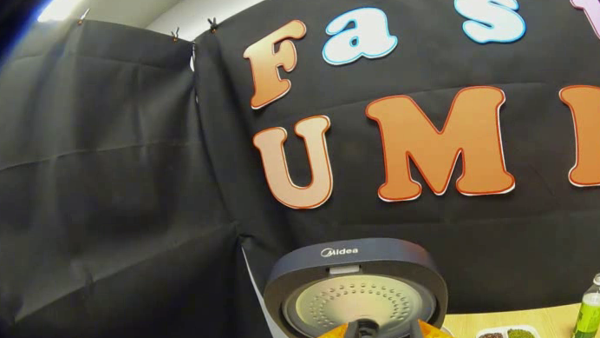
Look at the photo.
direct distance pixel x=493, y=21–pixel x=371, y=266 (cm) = 76.5
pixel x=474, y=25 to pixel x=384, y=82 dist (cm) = 32.2
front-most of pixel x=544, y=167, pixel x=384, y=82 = pixel x=544, y=167
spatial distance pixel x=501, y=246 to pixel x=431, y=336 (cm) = 64.6
